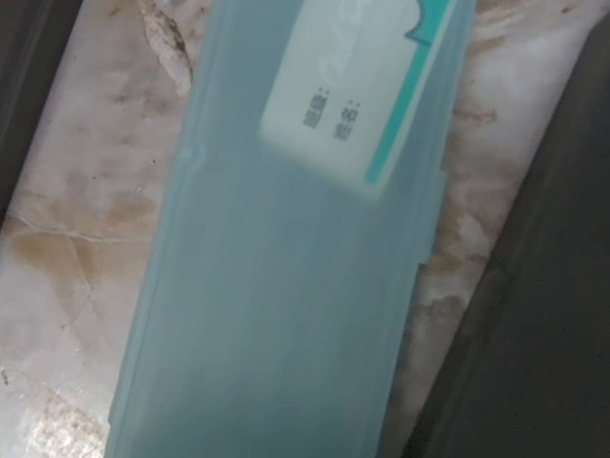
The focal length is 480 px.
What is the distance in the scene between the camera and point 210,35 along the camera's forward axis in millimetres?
146

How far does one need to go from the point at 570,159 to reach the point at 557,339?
0.152 ft

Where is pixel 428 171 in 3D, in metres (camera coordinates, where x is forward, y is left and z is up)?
(0.148, -0.033, 0.014)

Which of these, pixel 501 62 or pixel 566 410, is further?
pixel 501 62

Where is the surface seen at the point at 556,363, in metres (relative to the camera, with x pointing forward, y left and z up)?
(0.131, -0.062, -0.032)

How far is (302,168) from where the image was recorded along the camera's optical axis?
0.464ft

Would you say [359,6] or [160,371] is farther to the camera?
[359,6]

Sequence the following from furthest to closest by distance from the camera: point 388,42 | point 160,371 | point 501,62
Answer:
point 501,62, point 388,42, point 160,371

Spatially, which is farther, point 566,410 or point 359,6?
point 359,6

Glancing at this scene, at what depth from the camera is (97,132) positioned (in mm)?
155

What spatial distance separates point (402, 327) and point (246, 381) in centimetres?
4.7

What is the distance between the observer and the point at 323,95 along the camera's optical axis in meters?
0.145

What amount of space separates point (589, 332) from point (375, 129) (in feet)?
0.239

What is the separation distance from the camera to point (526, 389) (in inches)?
5.10

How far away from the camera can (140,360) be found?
0.416ft

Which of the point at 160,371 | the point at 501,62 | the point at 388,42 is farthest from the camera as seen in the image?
the point at 501,62

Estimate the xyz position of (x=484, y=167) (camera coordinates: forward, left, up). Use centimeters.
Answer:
(16.7, -5.4, 1.7)

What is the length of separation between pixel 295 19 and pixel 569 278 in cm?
9.9

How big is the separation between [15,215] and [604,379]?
17.5 cm

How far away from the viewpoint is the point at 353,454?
0.130 m

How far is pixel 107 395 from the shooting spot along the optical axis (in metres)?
0.140

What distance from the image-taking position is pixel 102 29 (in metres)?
0.162

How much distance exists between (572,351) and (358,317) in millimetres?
52
